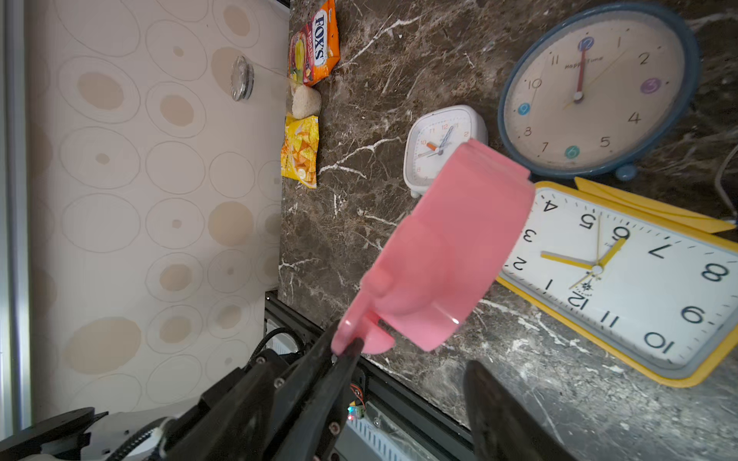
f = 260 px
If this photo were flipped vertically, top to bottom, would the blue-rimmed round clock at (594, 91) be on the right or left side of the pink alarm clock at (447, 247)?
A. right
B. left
A. right
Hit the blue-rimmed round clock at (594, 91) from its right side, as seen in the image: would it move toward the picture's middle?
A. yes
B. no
A. yes
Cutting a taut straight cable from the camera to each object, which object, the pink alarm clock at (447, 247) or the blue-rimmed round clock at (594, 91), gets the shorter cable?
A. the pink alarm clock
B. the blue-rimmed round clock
A. the pink alarm clock
